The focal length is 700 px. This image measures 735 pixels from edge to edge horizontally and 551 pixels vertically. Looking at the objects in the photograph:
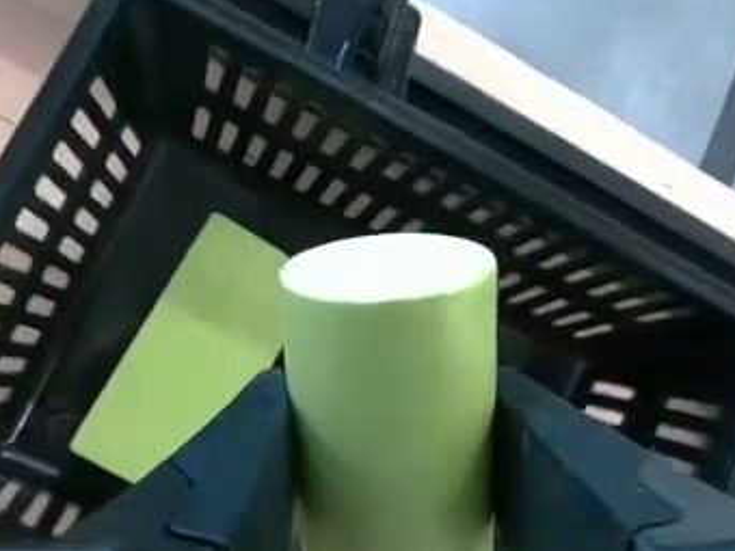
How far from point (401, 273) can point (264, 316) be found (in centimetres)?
7.8

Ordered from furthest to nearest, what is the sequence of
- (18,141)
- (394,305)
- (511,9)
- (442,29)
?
(511,9) → (442,29) → (18,141) → (394,305)

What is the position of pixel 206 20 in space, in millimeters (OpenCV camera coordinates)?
(-29, -45, 123)

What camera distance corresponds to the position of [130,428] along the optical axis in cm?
15.0

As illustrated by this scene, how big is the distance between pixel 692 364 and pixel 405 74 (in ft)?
0.31

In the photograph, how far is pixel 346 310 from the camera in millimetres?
80

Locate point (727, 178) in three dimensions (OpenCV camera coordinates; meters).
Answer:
(0.608, -0.165, 1.226)

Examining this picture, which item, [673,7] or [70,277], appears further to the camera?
[673,7]

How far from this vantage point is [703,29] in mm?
1242

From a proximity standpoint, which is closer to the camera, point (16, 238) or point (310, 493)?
point (310, 493)

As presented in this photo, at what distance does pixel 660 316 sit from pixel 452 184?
0.06 m

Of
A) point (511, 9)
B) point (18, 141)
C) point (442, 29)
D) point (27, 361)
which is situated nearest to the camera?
point (18, 141)

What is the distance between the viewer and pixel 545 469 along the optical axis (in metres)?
0.08

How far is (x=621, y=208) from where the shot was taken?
179 mm

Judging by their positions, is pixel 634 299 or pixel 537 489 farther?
pixel 634 299

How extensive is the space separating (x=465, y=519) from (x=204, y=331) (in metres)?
0.08

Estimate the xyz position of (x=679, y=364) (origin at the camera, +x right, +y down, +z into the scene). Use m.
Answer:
(0.073, 0.021, 0.169)

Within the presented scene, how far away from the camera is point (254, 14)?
16.3 cm

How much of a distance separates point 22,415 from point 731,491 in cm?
15.5

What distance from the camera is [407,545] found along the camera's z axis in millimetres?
89

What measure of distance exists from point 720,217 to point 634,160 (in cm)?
3.1

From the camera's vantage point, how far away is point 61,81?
0.12 m

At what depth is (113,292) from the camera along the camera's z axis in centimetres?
16.4
